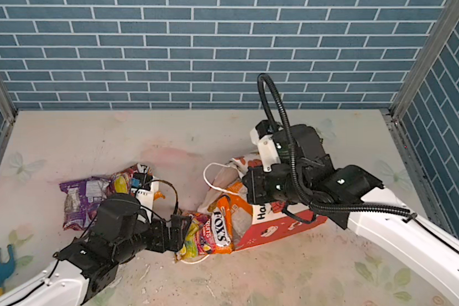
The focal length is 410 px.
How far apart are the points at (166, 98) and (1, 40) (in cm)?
48.5
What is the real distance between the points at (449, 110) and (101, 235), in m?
0.925
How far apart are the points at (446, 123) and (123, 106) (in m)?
0.900
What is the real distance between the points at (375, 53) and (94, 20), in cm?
76.9
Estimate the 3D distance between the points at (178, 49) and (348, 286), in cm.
72.6
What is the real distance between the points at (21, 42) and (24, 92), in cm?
19.1
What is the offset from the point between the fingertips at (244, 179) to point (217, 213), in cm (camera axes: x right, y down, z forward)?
-4.7, 8.8, 11.8
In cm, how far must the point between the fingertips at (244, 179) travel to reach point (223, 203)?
16.1
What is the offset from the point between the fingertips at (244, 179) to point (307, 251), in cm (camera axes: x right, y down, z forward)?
16.7, 17.9, 13.1
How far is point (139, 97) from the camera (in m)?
1.258
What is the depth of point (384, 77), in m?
1.197
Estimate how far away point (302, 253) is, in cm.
94.9
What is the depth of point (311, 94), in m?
1.246
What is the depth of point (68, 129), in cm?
121.6
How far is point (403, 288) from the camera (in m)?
0.897
